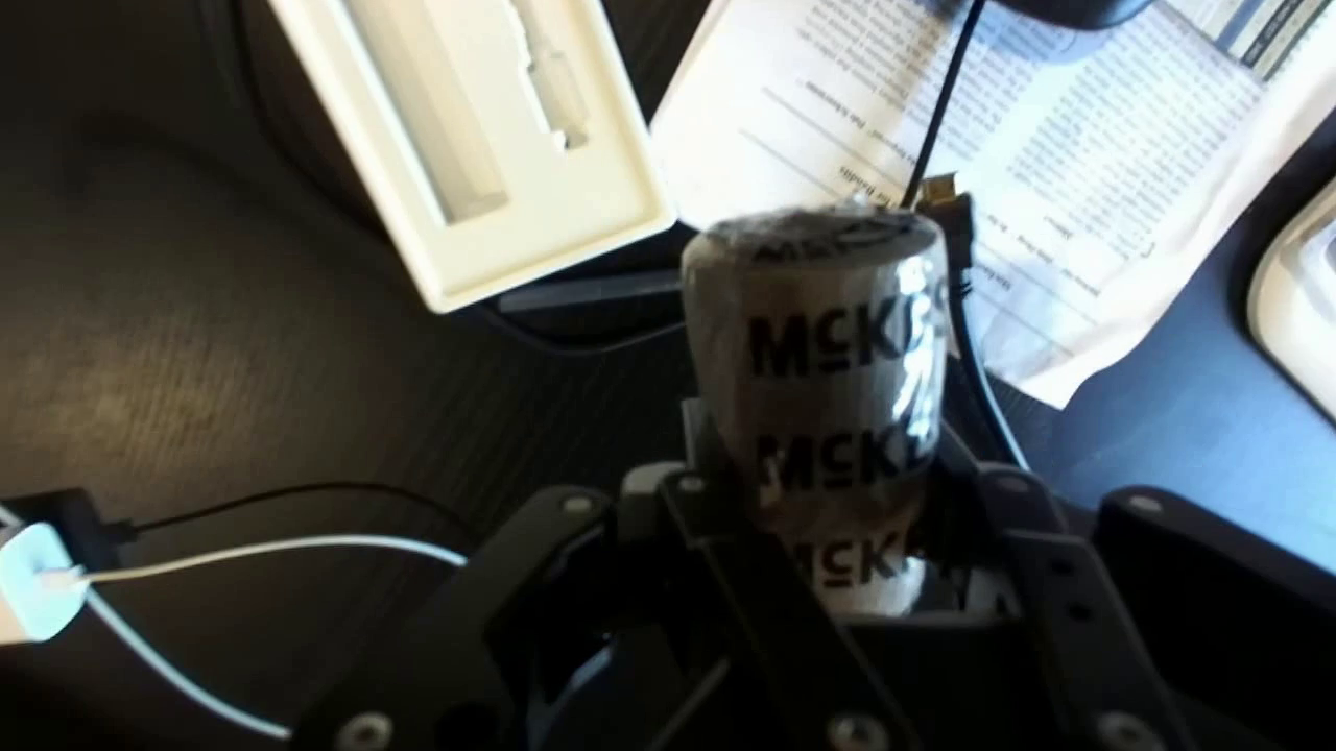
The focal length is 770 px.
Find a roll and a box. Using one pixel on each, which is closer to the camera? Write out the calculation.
Roll: pixel (825, 403), depth ~ 12.5 cm
Box: pixel (579, 204), depth ~ 25.6 cm
Compare the depths: 12.5 < 25.6
Closer to the camera: roll
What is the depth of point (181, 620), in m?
0.324
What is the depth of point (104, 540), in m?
0.305
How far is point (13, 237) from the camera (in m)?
0.259
